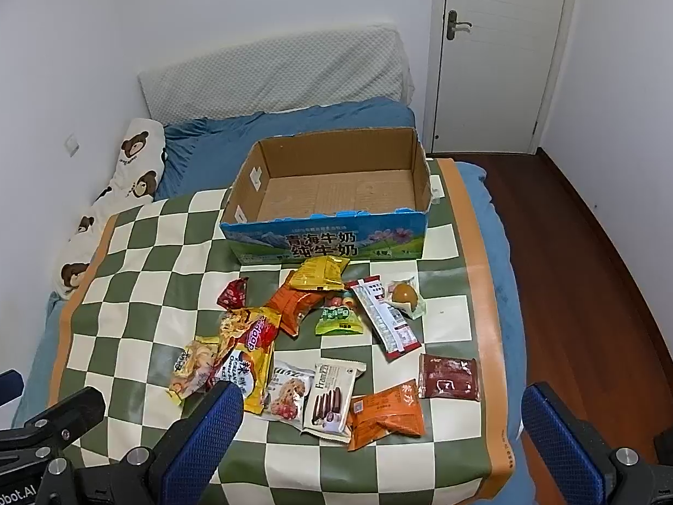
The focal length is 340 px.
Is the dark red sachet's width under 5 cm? no
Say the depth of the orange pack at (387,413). 42.5 cm
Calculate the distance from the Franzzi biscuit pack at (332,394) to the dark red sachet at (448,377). 16.7 cm
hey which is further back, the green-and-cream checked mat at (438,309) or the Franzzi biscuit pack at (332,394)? the green-and-cream checked mat
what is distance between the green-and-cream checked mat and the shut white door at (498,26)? 191.3 cm
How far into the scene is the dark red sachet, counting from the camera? 47.2 cm
